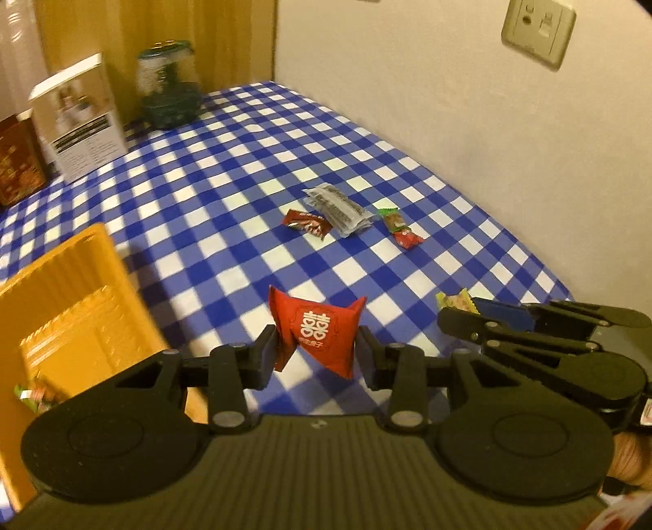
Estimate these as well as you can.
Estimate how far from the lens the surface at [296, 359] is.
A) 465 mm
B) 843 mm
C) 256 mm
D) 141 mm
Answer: C) 256 mm
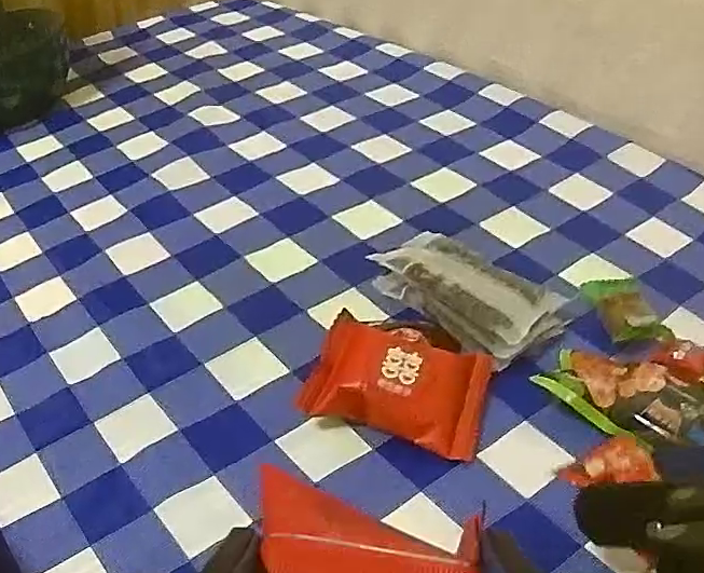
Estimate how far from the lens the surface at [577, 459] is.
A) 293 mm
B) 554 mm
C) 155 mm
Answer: A) 293 mm
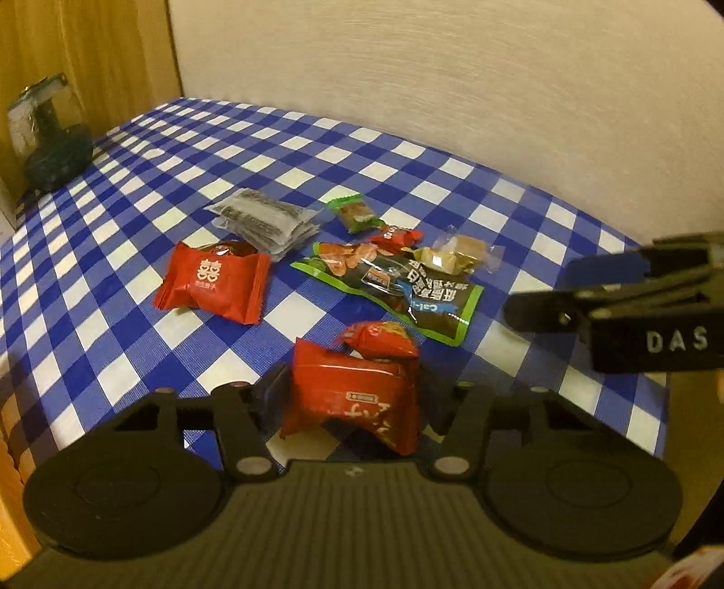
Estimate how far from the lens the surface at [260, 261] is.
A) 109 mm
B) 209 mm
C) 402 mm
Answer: B) 209 mm
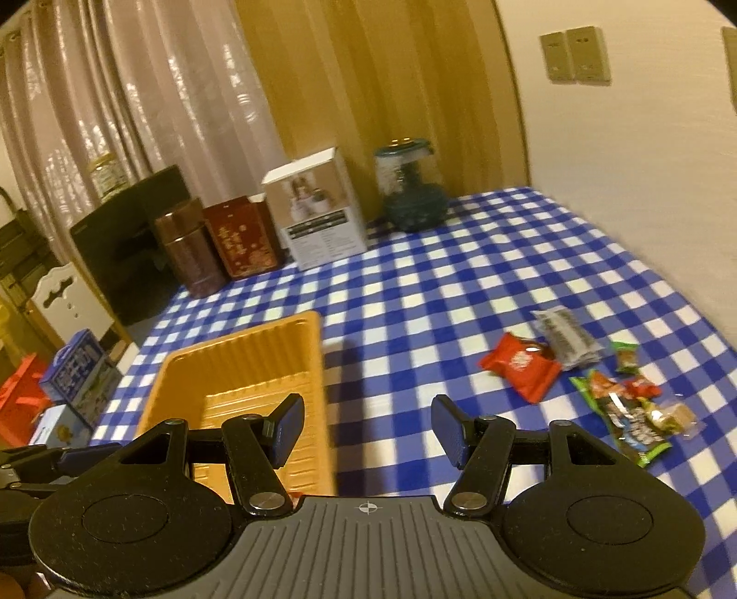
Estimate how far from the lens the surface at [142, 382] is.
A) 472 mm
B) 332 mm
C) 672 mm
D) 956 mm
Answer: A) 472 mm
